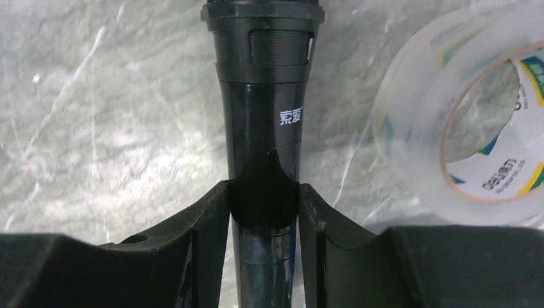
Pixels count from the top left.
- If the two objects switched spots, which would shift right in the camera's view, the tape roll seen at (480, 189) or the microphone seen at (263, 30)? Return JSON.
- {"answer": "the microphone"}
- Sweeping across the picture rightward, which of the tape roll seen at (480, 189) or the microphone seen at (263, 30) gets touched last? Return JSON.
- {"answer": "the tape roll"}
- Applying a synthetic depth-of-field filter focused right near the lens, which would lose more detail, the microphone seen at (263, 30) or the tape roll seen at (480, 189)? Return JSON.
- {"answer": "the tape roll"}
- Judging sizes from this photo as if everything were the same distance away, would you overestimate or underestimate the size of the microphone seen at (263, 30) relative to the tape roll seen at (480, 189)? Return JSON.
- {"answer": "overestimate"}
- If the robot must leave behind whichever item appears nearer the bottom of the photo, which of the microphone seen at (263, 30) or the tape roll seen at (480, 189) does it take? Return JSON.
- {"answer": "the microphone"}
